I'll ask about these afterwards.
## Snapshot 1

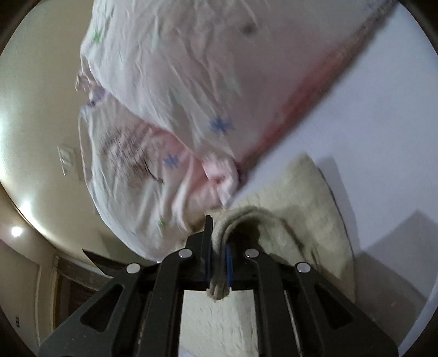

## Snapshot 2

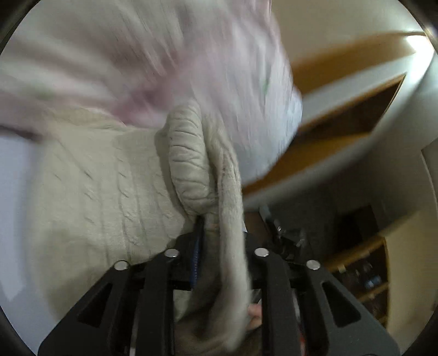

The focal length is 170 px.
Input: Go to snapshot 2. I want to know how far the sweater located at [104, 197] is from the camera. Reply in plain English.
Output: I'd estimate 10.6 cm.
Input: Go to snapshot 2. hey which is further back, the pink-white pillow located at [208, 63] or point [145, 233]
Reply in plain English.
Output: The pink-white pillow located at [208, 63] is more distant.
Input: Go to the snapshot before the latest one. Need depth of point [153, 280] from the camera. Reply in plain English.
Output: Approximately 6.3 cm.
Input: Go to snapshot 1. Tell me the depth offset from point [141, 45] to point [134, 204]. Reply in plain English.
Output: It's 18.7 cm deeper.
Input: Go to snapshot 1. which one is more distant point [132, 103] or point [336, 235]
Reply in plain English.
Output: point [132, 103]
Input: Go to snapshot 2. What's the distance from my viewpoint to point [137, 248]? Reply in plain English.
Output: Maybe 10.6 cm.
